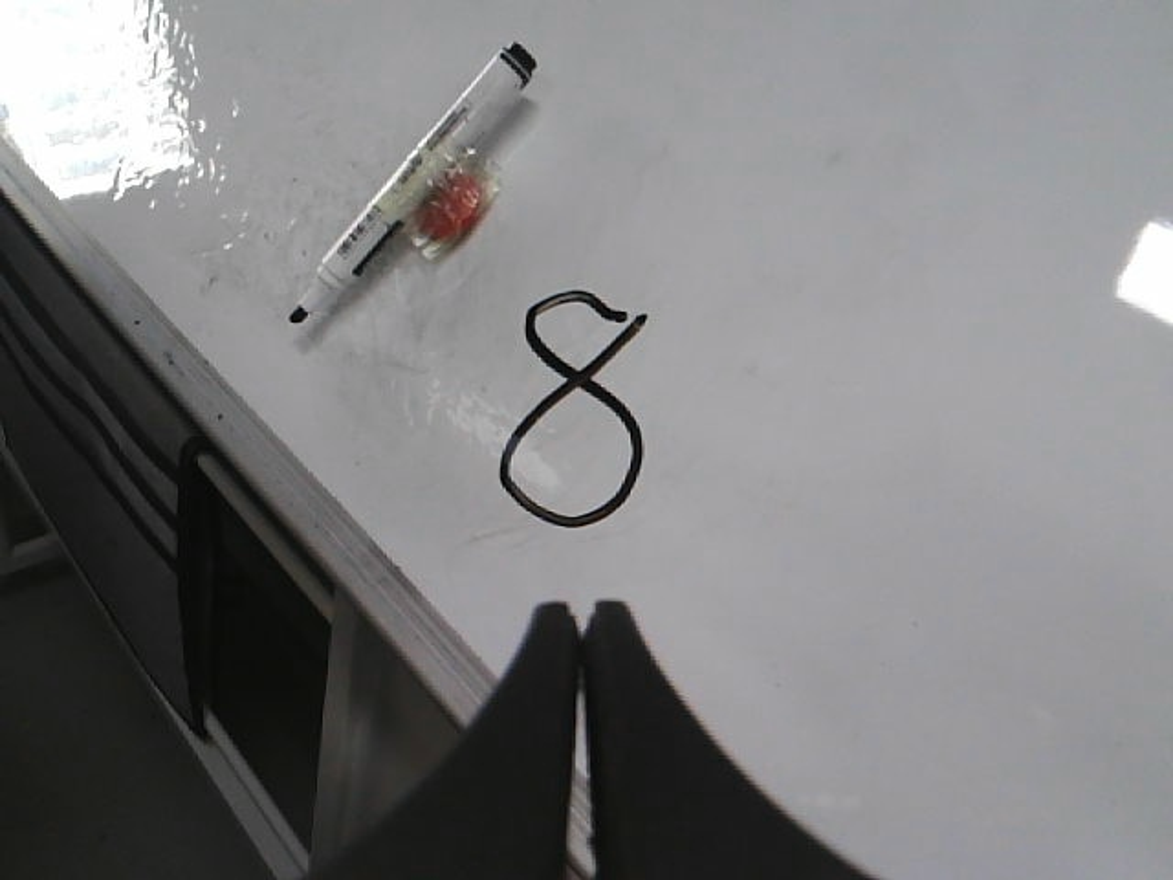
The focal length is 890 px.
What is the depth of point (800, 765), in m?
0.250
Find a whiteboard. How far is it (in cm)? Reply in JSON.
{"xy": [882, 219], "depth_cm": 28.4}
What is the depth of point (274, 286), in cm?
38.7
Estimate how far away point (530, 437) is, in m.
0.315
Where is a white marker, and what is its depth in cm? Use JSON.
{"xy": [499, 83], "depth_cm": 36.6}
